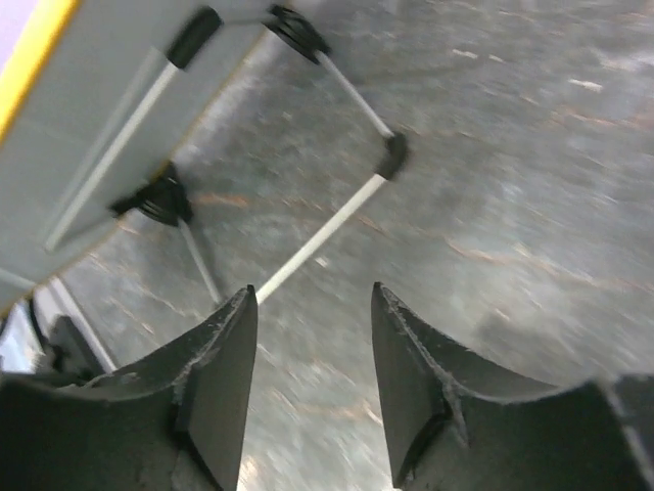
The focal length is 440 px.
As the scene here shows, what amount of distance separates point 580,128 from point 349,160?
0.116 meters

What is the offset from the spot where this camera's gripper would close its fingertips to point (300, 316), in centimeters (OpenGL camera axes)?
(-1.0, -2.3, -10.2)

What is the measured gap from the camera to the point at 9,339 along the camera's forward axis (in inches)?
18.76

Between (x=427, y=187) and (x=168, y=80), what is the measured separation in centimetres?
13.0

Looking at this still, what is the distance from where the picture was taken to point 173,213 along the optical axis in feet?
1.045

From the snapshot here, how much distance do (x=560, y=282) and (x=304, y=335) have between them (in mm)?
132

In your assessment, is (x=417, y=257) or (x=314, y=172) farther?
(x=314, y=172)

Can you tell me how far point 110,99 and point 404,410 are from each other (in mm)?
143

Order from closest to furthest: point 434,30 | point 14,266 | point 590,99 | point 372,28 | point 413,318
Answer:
point 413,318
point 590,99
point 14,266
point 434,30
point 372,28

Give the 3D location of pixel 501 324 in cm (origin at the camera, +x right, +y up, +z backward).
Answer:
(7.4, -3.4, -18.8)

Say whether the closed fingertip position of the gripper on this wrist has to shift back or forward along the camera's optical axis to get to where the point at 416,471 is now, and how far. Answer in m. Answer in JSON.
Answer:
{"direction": "back", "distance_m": 0.065}

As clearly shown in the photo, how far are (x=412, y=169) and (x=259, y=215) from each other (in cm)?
10.9

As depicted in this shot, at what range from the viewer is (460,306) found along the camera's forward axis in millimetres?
200

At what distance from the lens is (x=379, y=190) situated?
0.238 meters

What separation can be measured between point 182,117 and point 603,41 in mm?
217

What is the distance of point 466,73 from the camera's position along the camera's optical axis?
223 mm

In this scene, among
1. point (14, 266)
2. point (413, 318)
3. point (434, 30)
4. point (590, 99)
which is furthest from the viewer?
point (434, 30)

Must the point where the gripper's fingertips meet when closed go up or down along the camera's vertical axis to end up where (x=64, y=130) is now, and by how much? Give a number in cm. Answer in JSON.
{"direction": "up", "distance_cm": 5.6}

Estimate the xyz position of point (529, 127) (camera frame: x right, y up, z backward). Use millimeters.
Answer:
(91, 53, -199)

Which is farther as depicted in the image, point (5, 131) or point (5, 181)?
point (5, 181)

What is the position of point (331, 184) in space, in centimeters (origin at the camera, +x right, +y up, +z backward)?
(0.3, 3.5, -25.8)

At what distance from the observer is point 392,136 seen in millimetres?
237

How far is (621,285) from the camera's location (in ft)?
0.545

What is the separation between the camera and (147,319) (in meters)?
0.337

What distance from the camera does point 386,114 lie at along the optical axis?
24.6 centimetres

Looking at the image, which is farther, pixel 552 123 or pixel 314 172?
pixel 314 172

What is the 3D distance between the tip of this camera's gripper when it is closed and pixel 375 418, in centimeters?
9.5
